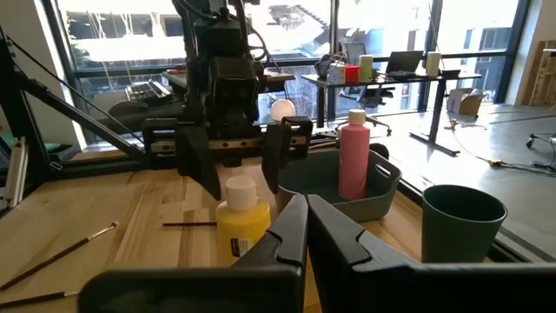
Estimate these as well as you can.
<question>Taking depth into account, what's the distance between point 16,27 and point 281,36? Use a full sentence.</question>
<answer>Taking depth into account, point 16,27 and point 281,36 are 264 centimeters apart.</answer>
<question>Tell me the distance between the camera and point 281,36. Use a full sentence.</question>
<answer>The photo places point 281,36 at a depth of 341 centimeters.</answer>
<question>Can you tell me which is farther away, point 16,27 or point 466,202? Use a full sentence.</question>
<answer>Depth comparison of point 16,27 and point 466,202: the farther is point 16,27.</answer>
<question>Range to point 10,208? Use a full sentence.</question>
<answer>Point 10,208 lies at roughly 53 centimeters from the camera.</answer>
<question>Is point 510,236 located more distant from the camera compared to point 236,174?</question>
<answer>Yes.</answer>
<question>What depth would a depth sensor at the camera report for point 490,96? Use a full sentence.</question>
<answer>The camera's distance to point 490,96 comes out to 454 centimeters.</answer>
